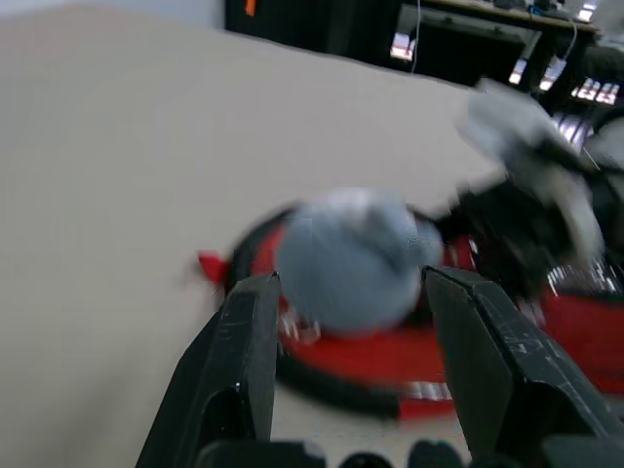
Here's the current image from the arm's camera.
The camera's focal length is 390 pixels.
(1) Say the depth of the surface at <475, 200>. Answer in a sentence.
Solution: Seen from the camera, the surface at <475, 200> lies at a depth of 21.2 centimetres.
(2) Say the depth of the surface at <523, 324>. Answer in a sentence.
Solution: Seen from the camera, the surface at <523, 324> lies at a depth of 7.0 centimetres.
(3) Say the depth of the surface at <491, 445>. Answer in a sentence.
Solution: Seen from the camera, the surface at <491, 445> lies at a depth of 6.6 centimetres.
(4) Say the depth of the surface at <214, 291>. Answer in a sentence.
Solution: Seen from the camera, the surface at <214, 291> lies at a depth of 20.3 centimetres.
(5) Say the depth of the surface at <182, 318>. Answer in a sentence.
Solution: Seen from the camera, the surface at <182, 318> lies at a depth of 18.7 centimetres.
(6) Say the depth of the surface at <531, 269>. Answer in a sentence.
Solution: Seen from the camera, the surface at <531, 269> lies at a depth of 18.4 centimetres.
